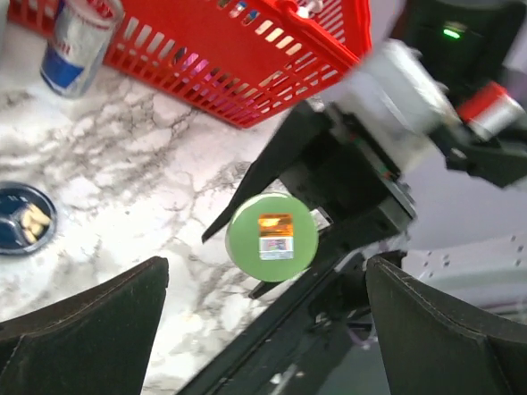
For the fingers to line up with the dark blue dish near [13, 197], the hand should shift 25.9 cm left.
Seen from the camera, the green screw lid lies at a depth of 18.6 cm.
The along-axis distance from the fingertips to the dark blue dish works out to 15.6 cm.
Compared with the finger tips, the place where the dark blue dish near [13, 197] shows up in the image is higher.
